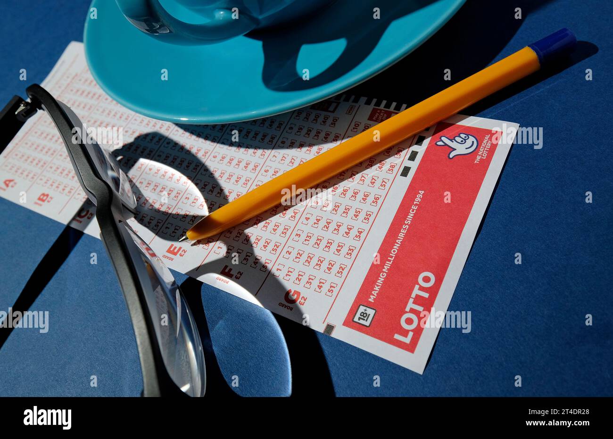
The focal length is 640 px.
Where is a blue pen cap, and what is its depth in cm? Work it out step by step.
Location: (554, 45)
Edge pixels: (536, 54), (574, 36)
Size in the image = √((574 - 536)² + (54 - 36)²) = 42 px
True size ≈ 1.4 cm
Distance from the camera = focal length × true size / size in the image = 640 × 1.4 / 42 = 21.3 cm
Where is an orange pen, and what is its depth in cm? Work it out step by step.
Location: (387, 133)
Edge pixels: (182, 240), (574, 38)
Size in the image = √((574 - 182)² + (240 - 38)²) = 441 px
True size ≈ 14.0 cm
Distance from the camera = focal length × true size / size in the image = 640 × 14.0 / 441 = 20.3 cm
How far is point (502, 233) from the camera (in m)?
0.188
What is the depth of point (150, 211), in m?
0.217
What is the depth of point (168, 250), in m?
0.208
